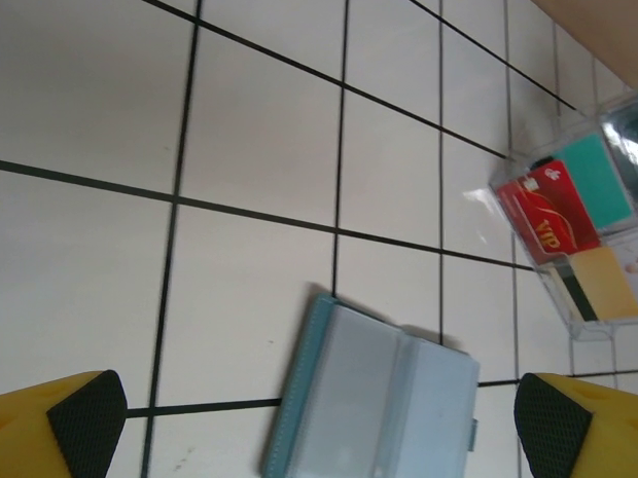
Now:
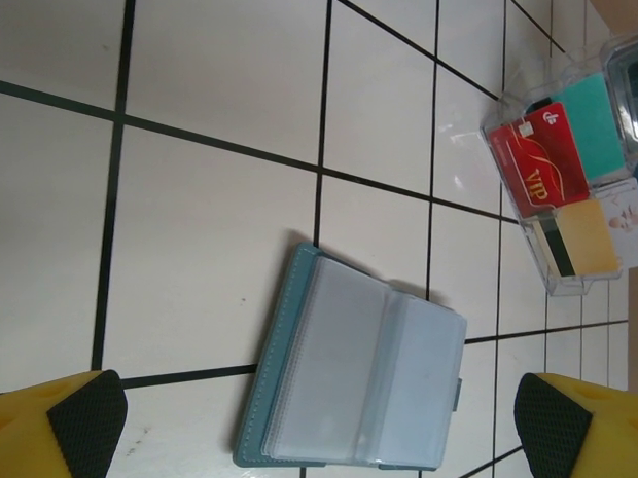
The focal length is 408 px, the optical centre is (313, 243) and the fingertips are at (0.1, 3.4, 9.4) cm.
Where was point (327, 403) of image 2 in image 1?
[344, 436]
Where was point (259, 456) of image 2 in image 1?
out of view
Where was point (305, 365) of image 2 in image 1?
[323, 401]
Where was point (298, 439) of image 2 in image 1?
[318, 467]
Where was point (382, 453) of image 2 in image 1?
out of view
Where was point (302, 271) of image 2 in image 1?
[320, 318]
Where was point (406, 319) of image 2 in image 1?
[418, 361]
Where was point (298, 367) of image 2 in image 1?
[317, 402]
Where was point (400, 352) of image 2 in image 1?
[413, 391]
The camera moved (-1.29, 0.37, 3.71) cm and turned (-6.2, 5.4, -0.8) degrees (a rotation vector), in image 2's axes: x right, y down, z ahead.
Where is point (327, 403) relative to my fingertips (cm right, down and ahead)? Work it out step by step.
In image 1: (344, 436)
Lens distortion: small
Without the rotation = (344, 436) rotated by (6.2, -5.4, 0.8) degrees = (303, 384)
Disparity in x = 303 - 327 = -24 px
Pixels from centre = 303 - 313 = -10 px
Depth = (focal length * move right - pixels from centre * move ahead) / disparity = (408 * (-1.29) - (-10) * 3.71) / (-24) = (-526.32 - (-37.1)) / (-24) = -489.22 / (-24) = 20.4 cm
Right of the camera = (x - centre x) * depth / focal length = (327 - 313) * 20.4 / 408 = 0.7 cm
Down from the camera = (y - centre y) * depth / focal length = (403 - 243) * 20.4 / 408 = 8.0 cm
From the fingertips = (right, down, depth) - fingertips = (0.7, 8.0, 20.4) - (0.1, 3.4, 9.4) = (0.6, 4.6, 11.0) cm
Between the fingers? no
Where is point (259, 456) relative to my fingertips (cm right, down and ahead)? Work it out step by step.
In image 1: out of view, so can't triangulate
Depth ≈ 18.1 cm
Right of the camera = (x - centre x) * depth / focal length = (259 - 313) * 18.1 / 408 = -2.4 cm
Down from the camera = (y - centre y) * depth / focal length = (456 - 243) * 18.1 / 408 = 9.4 cm
From the fingertips = (right, down, depth) - fingertips = (-2.4, 9.4, 18.1) - (0.1, 3.4, 9.4) = (-2.5, 6.0, 8.7) cm
Between the fingers? no
